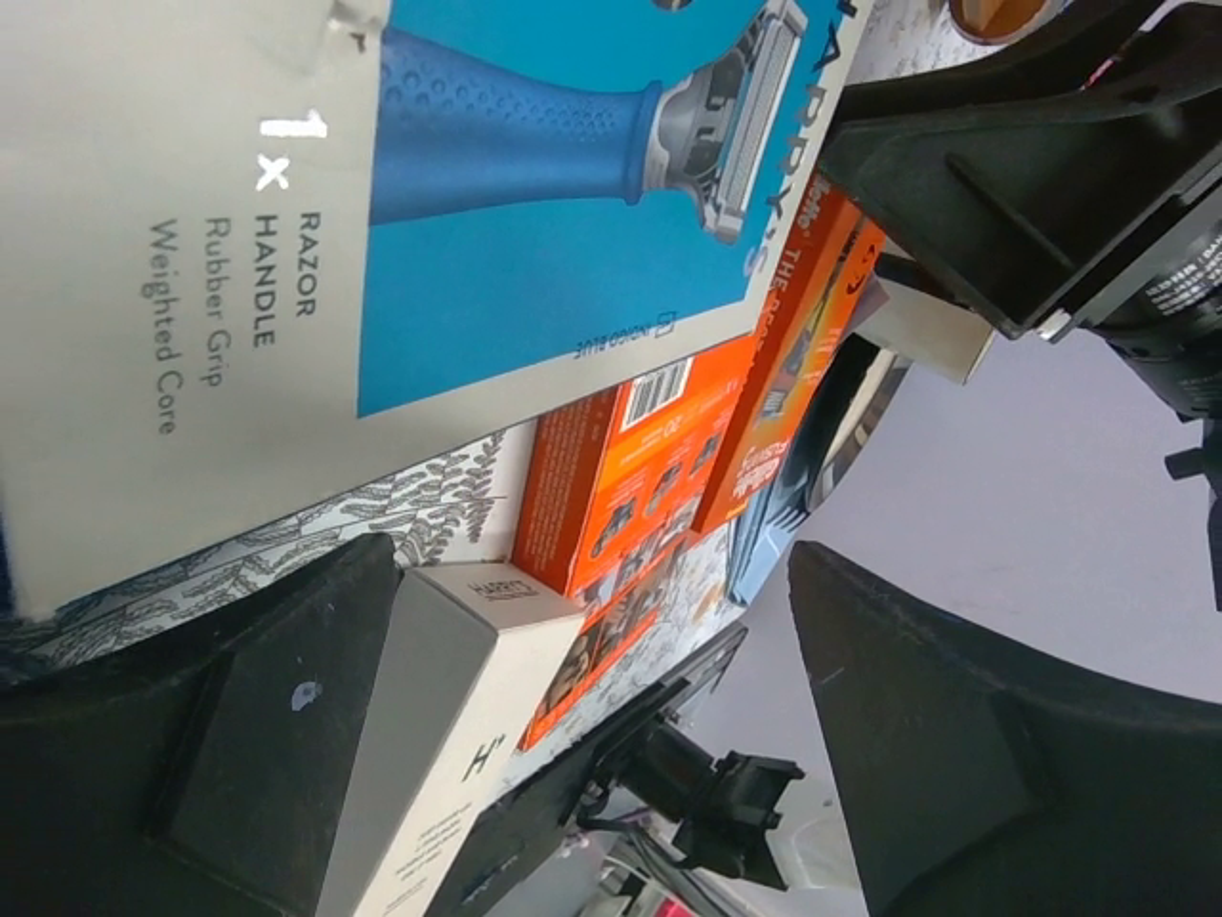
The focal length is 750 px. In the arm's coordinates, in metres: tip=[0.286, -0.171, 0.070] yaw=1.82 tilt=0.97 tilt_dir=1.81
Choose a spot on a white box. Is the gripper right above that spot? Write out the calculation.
White box: pixel (482, 635)
Where the gripper would land: (520, 515)
Offset right in the picture ≈ -0.011 m
Offset up in the picture ≈ -0.044 m
Picture right, in the arm's axes = (cos(yaw), sin(yaw)) = (cos(1.82), sin(1.82)) = (-0.247, 0.969)
Picture up, in the arm's axes = (-sin(yaw), cos(yaw)) = (-0.969, -0.247)
Move = offset right × picture right + offset up × picture up = -0.011 × (-0.247, 0.969) + (-0.044) × (-0.969, -0.247) = (0.045, 0.000) m
Goal = tip + move = (0.286, -0.171) + (0.045, 0.000) = (0.331, -0.171) m
Length of the move = √(0.045² + 0.000²) = 0.045 m
Lined up (within 0.02 m)? 0.045 ≥ 0.02, so no
